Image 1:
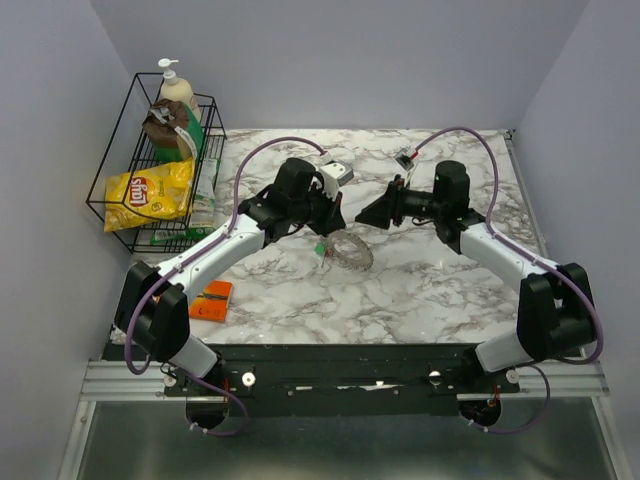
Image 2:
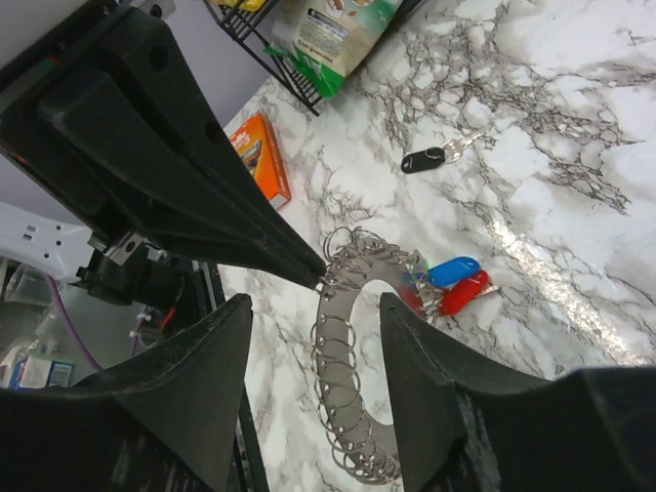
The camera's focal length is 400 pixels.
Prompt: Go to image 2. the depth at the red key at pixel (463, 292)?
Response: About 312 millimetres

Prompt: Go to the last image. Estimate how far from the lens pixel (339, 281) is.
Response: About 201 millimetres

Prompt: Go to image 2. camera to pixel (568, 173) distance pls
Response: About 312 millimetres

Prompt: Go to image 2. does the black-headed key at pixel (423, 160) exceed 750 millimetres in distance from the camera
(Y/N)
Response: N

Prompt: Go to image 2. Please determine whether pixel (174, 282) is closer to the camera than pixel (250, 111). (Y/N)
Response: Y

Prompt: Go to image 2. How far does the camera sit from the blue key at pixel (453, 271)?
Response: About 316 millimetres

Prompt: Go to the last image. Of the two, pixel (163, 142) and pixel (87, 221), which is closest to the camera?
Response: Pixel (163, 142)

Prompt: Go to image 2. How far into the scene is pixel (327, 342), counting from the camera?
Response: About 194 millimetres

